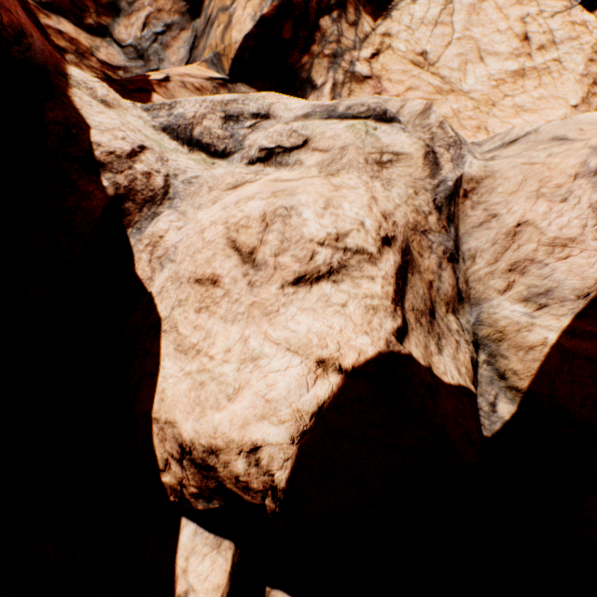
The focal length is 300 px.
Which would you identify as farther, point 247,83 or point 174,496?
point 247,83

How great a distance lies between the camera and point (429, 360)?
2.50 m

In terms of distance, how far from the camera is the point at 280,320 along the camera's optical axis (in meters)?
2.28

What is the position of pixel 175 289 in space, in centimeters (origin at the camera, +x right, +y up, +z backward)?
(-133, 10, -323)

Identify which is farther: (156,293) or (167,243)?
(167,243)

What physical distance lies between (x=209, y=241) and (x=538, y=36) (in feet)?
59.2

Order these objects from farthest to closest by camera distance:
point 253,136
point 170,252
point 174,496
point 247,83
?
point 247,83
point 253,136
point 170,252
point 174,496

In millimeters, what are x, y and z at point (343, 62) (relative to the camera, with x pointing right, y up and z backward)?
(1730, 9042, -11414)

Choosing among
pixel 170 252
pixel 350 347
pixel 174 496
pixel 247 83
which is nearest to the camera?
pixel 350 347

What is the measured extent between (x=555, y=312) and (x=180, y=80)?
11.4 m

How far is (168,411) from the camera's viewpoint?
262 cm

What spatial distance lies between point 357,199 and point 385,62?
42.2 ft

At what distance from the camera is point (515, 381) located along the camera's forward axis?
311cm

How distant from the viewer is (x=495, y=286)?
3344 mm

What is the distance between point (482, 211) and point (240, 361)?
10.9 feet

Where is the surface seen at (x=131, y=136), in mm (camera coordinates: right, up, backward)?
(-2721, 2630, -4852)

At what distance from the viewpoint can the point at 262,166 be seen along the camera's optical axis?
464cm

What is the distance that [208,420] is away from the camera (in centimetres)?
231

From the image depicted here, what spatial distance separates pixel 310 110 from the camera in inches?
190

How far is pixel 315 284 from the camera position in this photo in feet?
7.63

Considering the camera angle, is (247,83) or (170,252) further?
(247,83)

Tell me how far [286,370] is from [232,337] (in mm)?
642

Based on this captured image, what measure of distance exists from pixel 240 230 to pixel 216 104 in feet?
14.1
